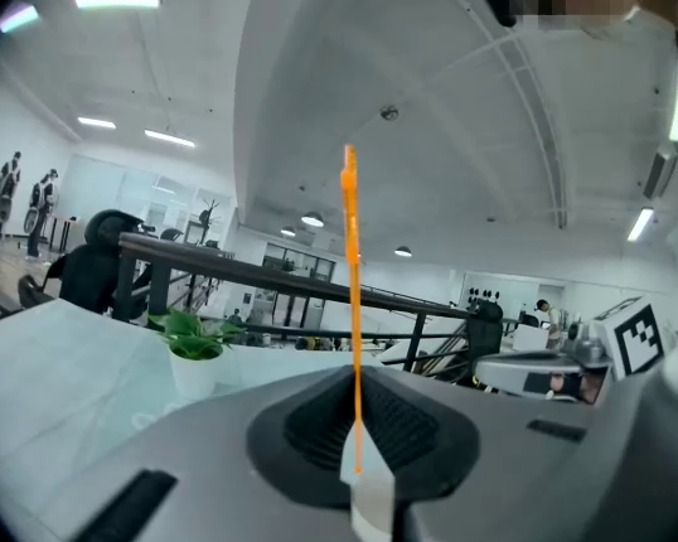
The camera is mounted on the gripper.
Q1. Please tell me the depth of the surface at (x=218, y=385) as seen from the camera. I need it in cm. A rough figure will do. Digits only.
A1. 35

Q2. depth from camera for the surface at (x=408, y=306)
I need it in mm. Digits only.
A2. 1079

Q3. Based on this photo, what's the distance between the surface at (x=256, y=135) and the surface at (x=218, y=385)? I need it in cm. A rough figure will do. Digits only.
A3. 217

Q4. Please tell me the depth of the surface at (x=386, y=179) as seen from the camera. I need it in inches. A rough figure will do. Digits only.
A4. 146

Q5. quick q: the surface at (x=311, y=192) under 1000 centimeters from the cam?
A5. yes

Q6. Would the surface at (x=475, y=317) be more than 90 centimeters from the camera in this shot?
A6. yes

